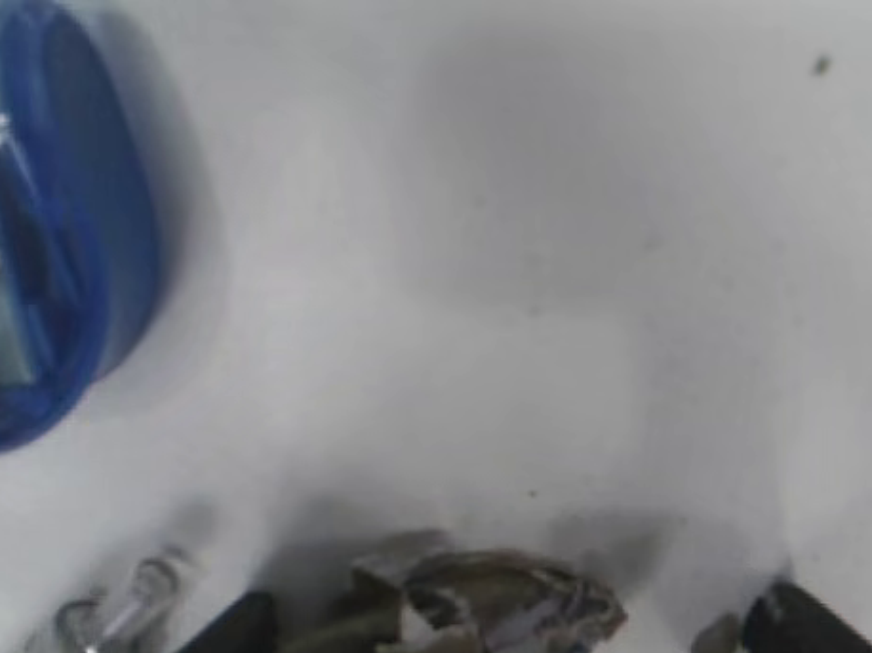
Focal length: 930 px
**Question:** Say the blue sharpener at (x=2, y=229) is blown leftward. Does it drift toward the middle or the edge of the image?
**Answer:** the edge

**Question:** Would it be a mistake to describe the tiny scrap at (x=713, y=642) as being to the right of the blue sharpener at (x=2, y=229) in this photo?
**Answer:** no

